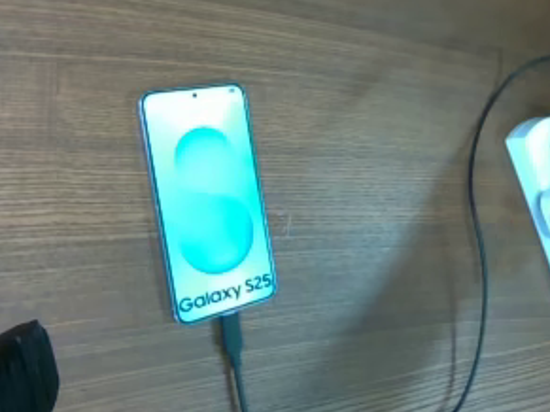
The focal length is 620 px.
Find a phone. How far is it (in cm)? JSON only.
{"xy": [214, 233], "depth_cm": 38.6}
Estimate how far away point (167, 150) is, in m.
0.373
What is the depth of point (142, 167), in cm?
37.0
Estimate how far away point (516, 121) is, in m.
0.577
